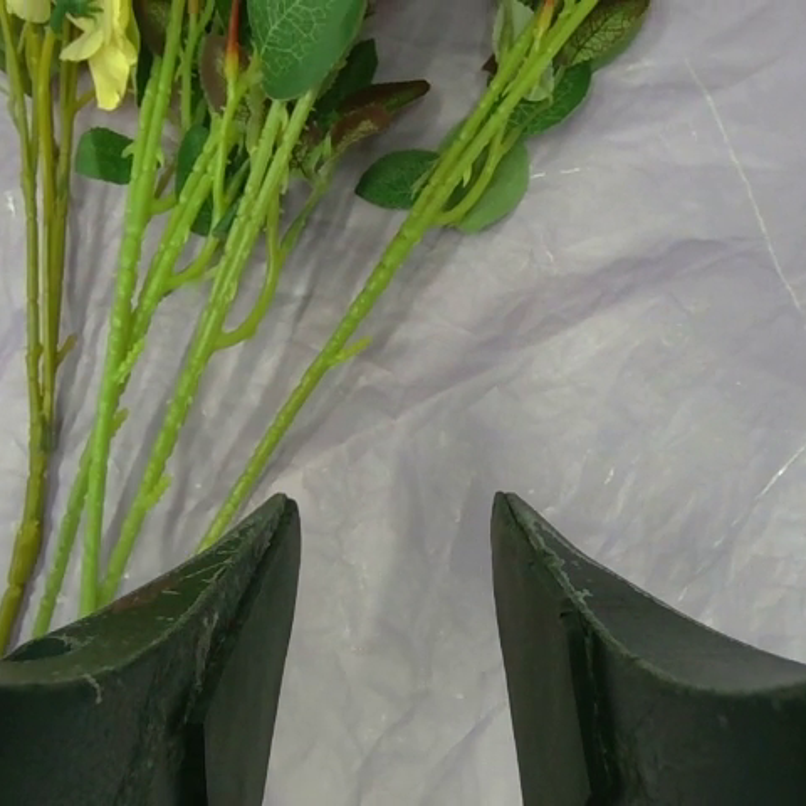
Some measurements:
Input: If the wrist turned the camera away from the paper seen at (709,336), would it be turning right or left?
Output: left
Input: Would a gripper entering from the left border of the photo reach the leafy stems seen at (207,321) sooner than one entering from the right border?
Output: yes
